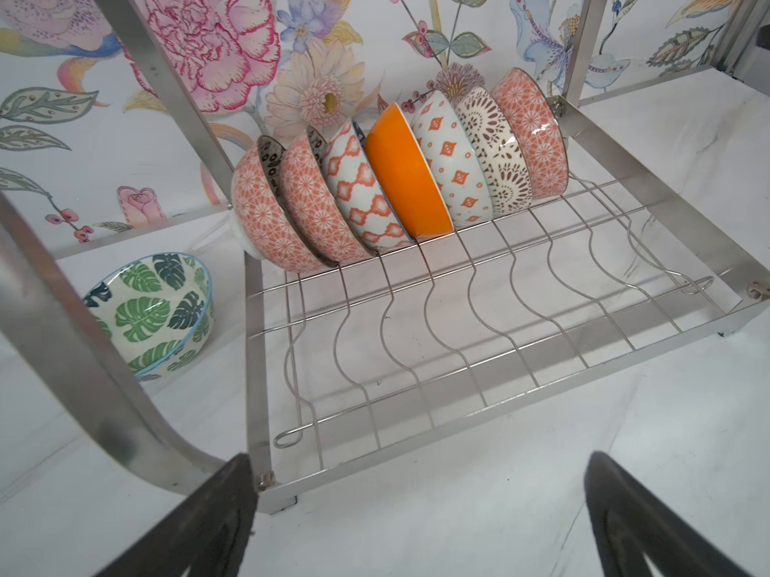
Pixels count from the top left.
On which side should I place a label so it sits over the green leaf bowl at [152, 313], left or right?
Answer: Left
Dragging the green leaf bowl at [152, 313] to the left in the image: toward the centre or away from the centre?
Answer: Away from the centre
